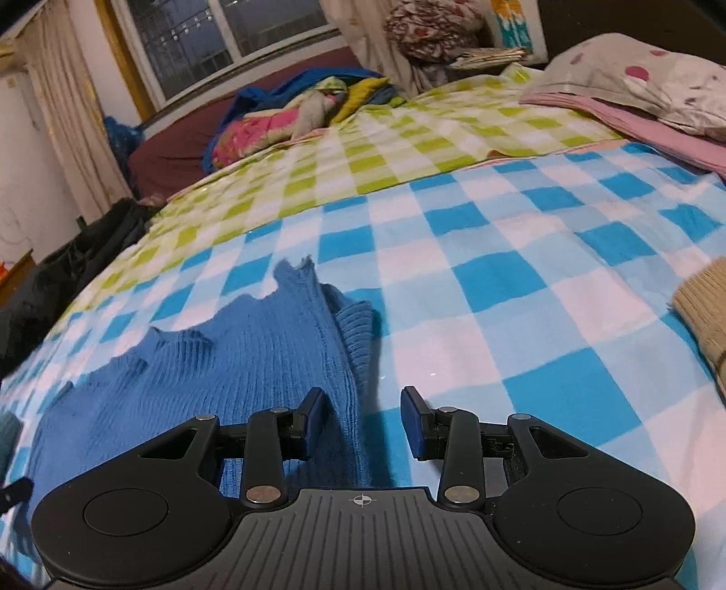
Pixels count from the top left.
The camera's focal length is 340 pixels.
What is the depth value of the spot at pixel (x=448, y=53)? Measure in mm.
1240 mm

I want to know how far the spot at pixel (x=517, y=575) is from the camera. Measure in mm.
35 mm

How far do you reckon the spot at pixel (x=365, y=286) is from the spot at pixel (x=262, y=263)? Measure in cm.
14.3 cm

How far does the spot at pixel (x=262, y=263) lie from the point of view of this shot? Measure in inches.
13.7 in

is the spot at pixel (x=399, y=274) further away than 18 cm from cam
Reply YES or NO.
YES

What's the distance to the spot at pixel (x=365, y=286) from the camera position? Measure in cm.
26.2 cm

